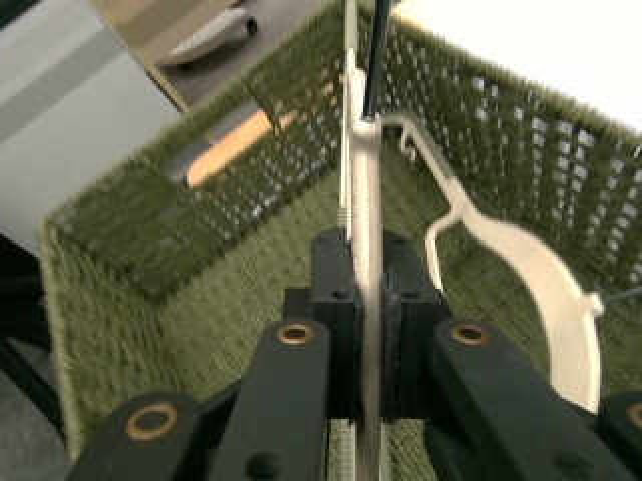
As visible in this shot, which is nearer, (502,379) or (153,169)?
(502,379)

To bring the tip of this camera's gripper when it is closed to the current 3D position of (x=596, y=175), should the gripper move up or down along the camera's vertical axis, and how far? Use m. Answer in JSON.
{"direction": "up", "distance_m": 0.036}

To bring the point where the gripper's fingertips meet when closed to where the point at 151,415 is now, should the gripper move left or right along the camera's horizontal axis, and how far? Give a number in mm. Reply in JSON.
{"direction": "left", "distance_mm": 30}

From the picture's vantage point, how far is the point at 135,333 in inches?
11.41

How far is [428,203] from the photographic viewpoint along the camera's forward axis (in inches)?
12.40

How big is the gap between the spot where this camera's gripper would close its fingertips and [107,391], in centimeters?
17.3

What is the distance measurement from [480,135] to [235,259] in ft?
0.68

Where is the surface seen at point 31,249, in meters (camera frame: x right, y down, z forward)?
(-0.919, 0.029, 1.354)

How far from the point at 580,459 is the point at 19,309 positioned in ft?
4.39

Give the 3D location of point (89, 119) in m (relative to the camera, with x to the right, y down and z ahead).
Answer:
(-0.666, -0.349, 1.233)

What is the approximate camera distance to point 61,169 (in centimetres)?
126.8

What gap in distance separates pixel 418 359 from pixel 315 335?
22 mm

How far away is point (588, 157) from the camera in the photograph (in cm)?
18.8

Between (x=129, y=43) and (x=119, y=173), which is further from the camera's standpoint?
(x=129, y=43)

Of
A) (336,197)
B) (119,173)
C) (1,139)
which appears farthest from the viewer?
(1,139)

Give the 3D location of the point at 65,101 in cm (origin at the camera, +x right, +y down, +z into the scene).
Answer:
(-70.1, -38.2, 117.3)

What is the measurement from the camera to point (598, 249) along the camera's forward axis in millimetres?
228

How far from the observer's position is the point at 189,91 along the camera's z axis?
1.71 m

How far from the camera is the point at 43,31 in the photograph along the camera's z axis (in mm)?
1062

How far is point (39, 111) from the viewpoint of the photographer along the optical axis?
3.782ft

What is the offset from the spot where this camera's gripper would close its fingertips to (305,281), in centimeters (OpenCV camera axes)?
(-1.9, 2.3, 20.6)

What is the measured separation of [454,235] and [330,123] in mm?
134

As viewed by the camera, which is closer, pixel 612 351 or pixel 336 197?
pixel 612 351

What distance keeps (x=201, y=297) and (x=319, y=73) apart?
19.6 cm

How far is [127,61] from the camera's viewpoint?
1202 millimetres

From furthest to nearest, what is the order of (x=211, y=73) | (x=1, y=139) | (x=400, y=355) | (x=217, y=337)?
1. (x=211, y=73)
2. (x=1, y=139)
3. (x=217, y=337)
4. (x=400, y=355)

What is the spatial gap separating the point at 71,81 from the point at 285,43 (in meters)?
1.12
